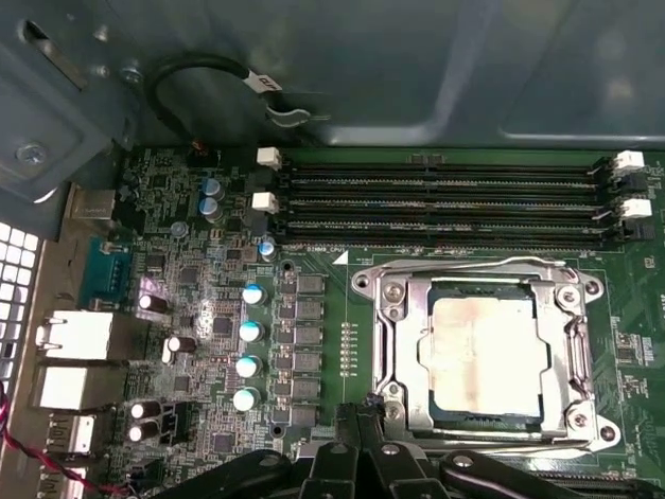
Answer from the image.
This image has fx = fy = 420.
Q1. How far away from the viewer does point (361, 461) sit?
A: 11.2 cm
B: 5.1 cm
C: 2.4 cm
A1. A

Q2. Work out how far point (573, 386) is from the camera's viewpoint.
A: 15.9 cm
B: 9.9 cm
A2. A

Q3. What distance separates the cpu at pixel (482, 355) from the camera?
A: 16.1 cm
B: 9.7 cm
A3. A

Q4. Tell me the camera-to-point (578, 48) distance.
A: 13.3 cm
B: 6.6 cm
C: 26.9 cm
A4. A

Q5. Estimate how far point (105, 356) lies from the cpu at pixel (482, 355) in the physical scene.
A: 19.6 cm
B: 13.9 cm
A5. B

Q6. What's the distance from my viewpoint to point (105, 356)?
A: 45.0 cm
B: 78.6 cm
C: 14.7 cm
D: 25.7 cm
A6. C

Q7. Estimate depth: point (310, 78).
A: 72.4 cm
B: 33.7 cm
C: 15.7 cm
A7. C

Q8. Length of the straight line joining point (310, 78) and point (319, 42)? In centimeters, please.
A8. 2.0 cm

